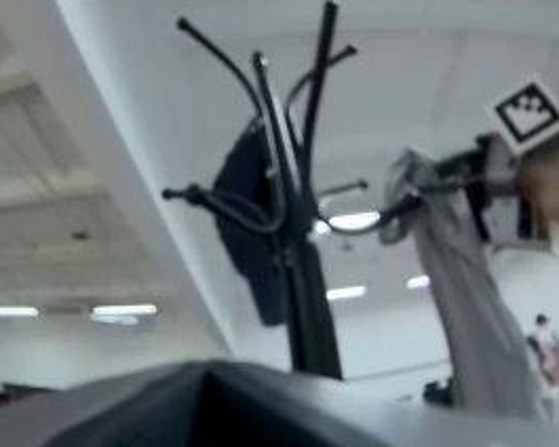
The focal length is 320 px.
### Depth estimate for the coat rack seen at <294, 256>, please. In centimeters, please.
34.0 cm

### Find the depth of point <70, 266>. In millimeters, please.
4397 mm

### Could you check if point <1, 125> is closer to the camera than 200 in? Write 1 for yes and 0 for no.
1

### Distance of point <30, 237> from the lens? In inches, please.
148.1 in

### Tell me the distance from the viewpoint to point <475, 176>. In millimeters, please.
330 mm

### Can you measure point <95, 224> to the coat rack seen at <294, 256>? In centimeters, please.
424.8 cm

